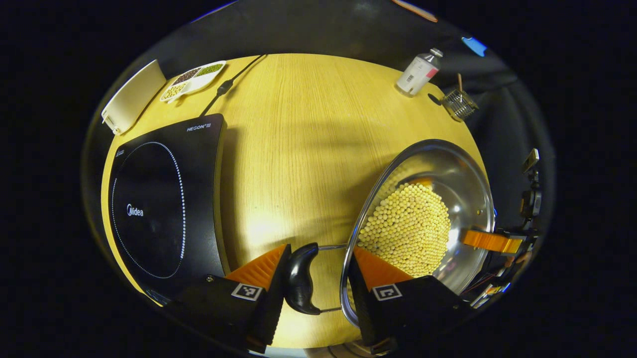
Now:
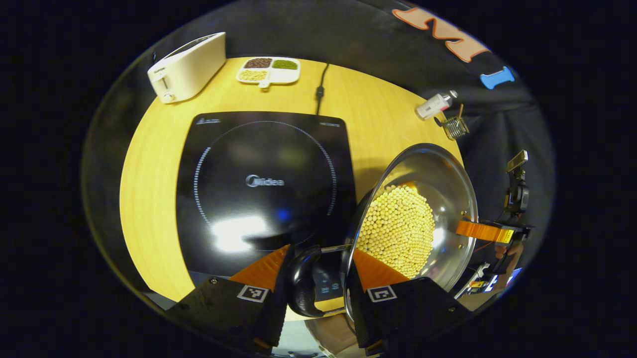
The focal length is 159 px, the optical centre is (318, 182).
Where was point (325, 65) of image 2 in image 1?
[256, 57]
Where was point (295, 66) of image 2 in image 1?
[218, 68]
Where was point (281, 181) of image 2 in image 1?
[141, 212]
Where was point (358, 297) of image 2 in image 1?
on the gripper
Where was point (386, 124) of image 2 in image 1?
[335, 105]
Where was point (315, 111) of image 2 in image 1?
[217, 111]
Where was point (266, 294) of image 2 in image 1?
on the gripper
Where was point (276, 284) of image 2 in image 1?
on the gripper
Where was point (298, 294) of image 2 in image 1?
on the gripper
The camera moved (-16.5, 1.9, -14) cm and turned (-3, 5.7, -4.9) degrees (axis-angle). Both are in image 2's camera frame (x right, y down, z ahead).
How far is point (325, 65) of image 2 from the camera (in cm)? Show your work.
Match in image 1: (256, 57)
Lens distortion: too large to triangulate
Estimated depth ≈ 36.6 cm
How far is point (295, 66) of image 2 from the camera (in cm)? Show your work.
Match in image 1: (218, 68)
Lens distortion: too large to triangulate
Estimated depth ≈ 31.8 cm
